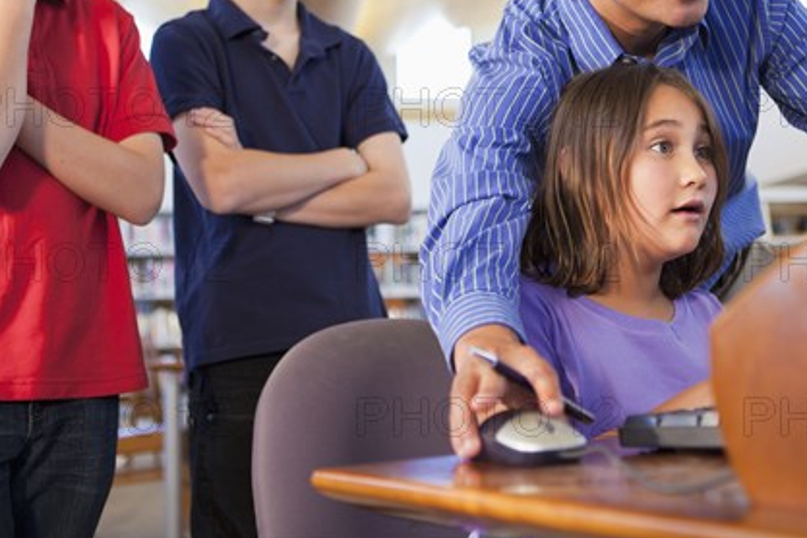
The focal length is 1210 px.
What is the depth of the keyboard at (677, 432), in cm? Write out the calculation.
Opposite edges: (618, 429), (721, 429)
Physical span ≈ 5.7 cm
Span in pixels = 721 - 618 = 103 px
Distance from the camera = focal length * physical span / span in pixels = 1210 * 5.7 / 103 = 67.0 cm
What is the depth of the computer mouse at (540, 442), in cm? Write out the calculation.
Opposite edges: (480, 439), (587, 440)
Physical span ≈ 5.8 cm
Span in pixels = sqrt((587 - 480)^2 + (440 - 439)^2) = 107 px
Distance from the camera = focal length * physical span / span in pixels = 1210 * 5.8 / 107 = 65.6 cm
